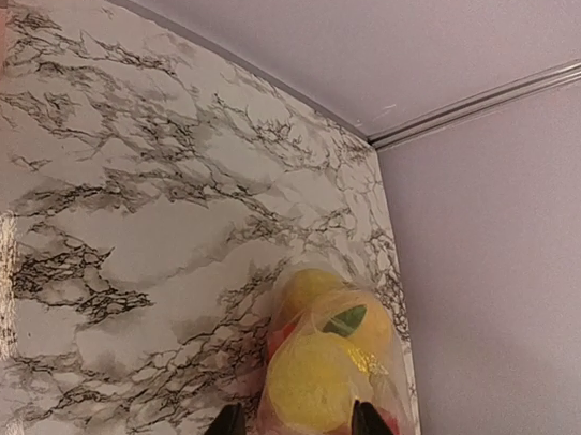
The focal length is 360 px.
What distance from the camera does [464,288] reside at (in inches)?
26.39

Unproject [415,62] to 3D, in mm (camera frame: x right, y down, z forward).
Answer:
(217, -273, 572)

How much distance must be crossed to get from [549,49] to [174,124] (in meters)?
0.673

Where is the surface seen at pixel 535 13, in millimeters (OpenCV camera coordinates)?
(399, -340, 437)

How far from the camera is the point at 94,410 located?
218 mm

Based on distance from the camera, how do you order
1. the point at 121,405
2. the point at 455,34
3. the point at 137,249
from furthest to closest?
the point at 455,34
the point at 137,249
the point at 121,405

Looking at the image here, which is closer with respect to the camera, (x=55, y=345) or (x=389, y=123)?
(x=55, y=345)

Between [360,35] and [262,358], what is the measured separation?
46.9cm

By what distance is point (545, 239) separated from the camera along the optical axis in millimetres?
580

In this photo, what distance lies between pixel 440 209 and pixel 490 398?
1.353ft

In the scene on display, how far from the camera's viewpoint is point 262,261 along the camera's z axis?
0.411 metres

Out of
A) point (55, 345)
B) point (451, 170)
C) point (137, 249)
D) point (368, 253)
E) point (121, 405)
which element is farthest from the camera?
point (451, 170)

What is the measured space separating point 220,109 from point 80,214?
22.7 cm

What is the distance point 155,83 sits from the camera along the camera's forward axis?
1.166 feet

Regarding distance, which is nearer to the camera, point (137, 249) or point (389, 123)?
point (137, 249)

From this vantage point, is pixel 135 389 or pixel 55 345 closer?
pixel 55 345

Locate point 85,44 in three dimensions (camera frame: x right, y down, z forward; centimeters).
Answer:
(-20.2, -17.3, 29.2)

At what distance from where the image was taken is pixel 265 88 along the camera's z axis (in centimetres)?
51.6

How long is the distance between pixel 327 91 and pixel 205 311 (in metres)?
0.465

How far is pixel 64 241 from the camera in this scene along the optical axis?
242mm

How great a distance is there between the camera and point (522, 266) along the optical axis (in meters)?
0.601

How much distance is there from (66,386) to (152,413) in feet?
0.254

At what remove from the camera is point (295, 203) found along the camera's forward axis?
0.495 meters
